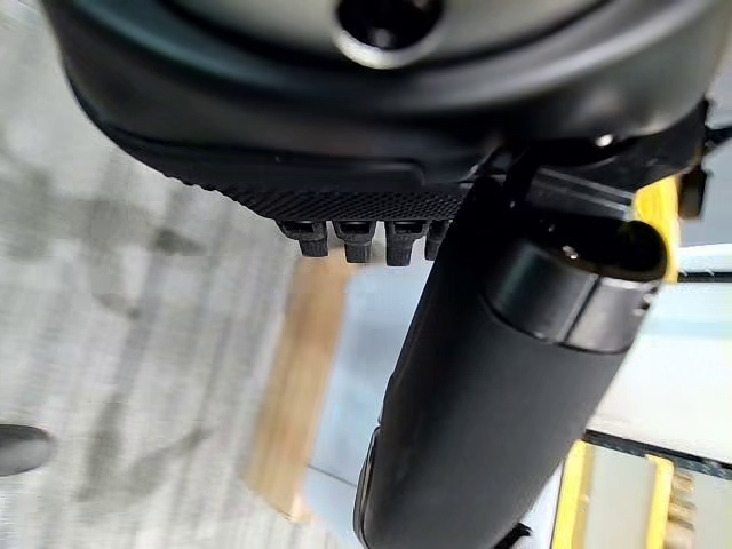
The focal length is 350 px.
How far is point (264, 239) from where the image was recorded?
2.500ft

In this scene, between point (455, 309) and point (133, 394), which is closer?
point (455, 309)

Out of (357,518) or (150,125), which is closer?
(150,125)

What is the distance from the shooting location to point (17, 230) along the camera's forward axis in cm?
47.0

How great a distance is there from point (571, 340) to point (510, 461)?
1.22 inches

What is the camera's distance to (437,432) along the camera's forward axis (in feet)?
0.244

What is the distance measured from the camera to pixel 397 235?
0.138 m

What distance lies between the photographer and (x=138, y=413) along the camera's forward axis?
59.7 centimetres

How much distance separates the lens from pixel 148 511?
61.6 cm

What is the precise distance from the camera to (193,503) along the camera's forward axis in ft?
2.214

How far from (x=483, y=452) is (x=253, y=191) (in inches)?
2.97

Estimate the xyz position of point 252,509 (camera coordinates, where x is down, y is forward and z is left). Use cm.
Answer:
(49.8, 77.7, 29.5)

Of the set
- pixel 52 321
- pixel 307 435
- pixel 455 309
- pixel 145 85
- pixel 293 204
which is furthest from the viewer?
pixel 307 435

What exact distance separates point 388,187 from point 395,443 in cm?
6.0

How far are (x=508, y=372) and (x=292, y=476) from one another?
0.694 m

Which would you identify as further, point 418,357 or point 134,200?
point 134,200

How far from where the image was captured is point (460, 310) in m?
0.066

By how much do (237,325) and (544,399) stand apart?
740 mm

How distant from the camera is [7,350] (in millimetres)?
467

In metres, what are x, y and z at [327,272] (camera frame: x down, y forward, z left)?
(-0.031, 0.704, 0.113)

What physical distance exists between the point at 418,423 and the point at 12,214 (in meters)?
0.657

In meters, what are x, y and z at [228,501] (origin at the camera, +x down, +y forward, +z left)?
(0.451, 0.729, 0.327)

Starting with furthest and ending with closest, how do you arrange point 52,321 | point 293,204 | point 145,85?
point 52,321, point 293,204, point 145,85
